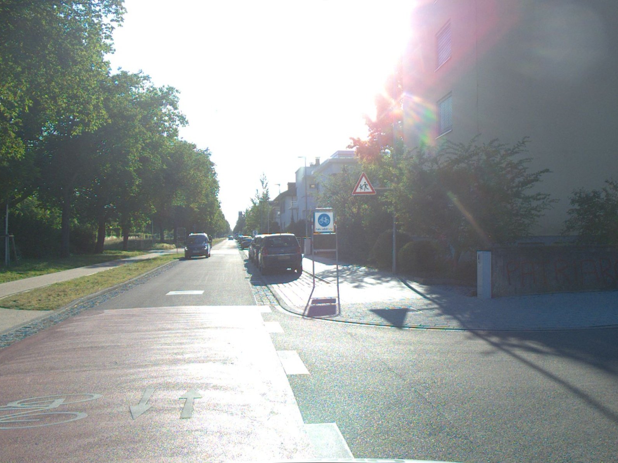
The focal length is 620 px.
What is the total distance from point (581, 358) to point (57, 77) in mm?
16638

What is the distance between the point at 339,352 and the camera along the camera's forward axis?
8100mm

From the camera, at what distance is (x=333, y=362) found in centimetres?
756

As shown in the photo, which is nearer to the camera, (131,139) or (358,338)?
(358,338)

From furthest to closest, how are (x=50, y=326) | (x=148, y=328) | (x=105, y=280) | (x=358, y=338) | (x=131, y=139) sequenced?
(x=131, y=139), (x=105, y=280), (x=50, y=326), (x=148, y=328), (x=358, y=338)

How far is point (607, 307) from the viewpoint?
1153cm

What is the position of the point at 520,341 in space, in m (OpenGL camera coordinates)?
(3.05, -1.51, -8.91)

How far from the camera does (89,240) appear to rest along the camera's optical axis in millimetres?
45797

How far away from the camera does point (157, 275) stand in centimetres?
2740

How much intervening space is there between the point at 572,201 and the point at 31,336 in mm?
16429

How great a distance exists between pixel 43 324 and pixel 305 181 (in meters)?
66.8

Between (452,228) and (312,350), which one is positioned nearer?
(312,350)

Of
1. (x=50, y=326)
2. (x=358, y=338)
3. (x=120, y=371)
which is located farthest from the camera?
(x=50, y=326)

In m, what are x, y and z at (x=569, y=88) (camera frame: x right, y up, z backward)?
(9.24, 4.82, -21.85)

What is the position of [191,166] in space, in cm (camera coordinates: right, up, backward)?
(-1014, 534, -5417)

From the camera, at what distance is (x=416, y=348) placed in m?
8.47

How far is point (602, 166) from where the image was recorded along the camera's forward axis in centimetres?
2188

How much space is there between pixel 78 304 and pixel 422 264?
1130 cm

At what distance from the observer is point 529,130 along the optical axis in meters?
21.8

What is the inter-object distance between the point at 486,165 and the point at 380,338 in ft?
45.0

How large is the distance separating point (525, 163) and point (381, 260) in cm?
663

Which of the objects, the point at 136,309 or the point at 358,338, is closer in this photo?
the point at 358,338

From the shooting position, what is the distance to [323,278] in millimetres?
22000
